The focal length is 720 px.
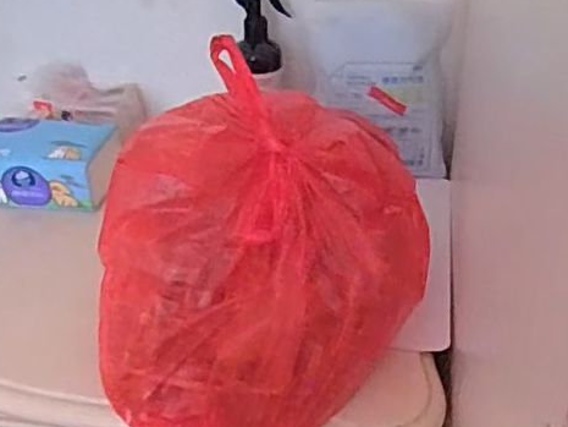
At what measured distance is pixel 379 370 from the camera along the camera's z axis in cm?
57.3

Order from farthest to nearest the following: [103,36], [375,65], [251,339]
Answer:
[103,36] → [375,65] → [251,339]

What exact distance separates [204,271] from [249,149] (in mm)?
98

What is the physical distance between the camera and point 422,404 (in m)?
0.547

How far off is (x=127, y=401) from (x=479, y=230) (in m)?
0.387

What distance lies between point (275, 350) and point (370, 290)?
0.079 m

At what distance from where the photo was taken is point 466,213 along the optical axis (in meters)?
0.730

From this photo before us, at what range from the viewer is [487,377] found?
0.714 metres

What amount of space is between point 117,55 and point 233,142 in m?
0.382

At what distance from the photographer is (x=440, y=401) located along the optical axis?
55.5cm

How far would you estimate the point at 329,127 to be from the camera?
22.36 inches

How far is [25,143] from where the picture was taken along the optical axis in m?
0.755

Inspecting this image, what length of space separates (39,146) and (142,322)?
0.904ft

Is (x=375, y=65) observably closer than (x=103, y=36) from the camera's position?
Yes

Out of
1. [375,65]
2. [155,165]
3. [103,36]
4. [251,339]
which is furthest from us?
[103,36]

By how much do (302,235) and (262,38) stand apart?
329 mm

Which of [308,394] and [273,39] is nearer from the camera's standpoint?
[308,394]

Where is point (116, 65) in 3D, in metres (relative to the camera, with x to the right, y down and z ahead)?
(-0.197, -0.176, 0.872)

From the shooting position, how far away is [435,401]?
0.552m

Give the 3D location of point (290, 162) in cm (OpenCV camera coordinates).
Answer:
(0.5, -3.9, 54.6)

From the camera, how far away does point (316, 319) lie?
0.498 meters

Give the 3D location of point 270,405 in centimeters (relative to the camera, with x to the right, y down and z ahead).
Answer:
(-0.9, 13.5, 51.1)
